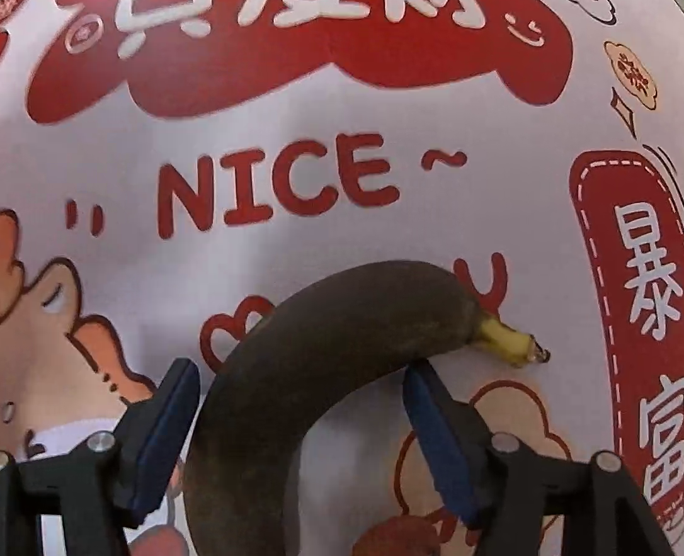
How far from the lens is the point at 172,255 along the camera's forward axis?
131mm

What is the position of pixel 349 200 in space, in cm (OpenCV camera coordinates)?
(0.3, -2.9, 14.1)

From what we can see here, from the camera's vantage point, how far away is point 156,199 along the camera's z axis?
0.135m

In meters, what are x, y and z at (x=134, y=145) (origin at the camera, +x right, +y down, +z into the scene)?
(-0.086, -0.056, 0.138)

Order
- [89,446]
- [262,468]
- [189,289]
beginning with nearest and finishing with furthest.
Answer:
[89,446] < [262,468] < [189,289]

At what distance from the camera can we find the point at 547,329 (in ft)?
0.458

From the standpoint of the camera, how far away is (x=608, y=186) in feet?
0.513

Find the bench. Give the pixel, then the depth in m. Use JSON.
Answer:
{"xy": [519, 209], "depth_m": 0.148}

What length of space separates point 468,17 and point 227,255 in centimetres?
17.9

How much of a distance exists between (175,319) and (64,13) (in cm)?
21.5

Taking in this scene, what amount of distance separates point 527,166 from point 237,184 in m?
0.124

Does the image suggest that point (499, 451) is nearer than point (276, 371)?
Yes

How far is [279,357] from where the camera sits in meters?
0.102

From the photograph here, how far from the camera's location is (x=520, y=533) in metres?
0.052

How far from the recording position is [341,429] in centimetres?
12.6

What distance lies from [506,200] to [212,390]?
0.431 feet

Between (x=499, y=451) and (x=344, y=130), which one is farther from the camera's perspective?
(x=344, y=130)

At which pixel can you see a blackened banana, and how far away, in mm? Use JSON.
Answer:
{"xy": [299, 385], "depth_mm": 101}

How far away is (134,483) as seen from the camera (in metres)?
0.063
